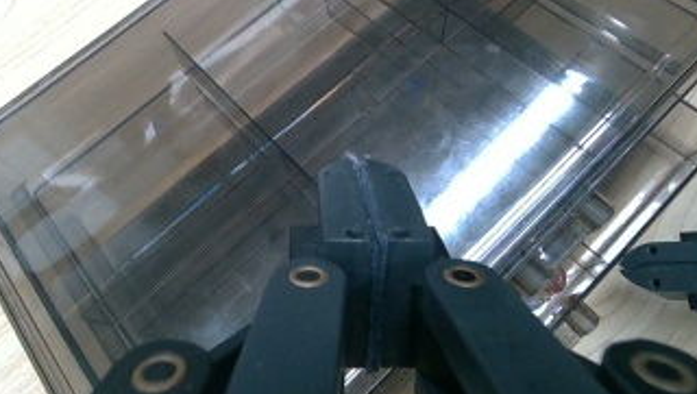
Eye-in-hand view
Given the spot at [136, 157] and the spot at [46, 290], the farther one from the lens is the spot at [136, 157].
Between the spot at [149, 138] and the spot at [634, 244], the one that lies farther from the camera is the spot at [634, 244].
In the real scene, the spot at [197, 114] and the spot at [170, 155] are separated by 0.021 meters, point to point.
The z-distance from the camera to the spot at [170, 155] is 0.192 meters.
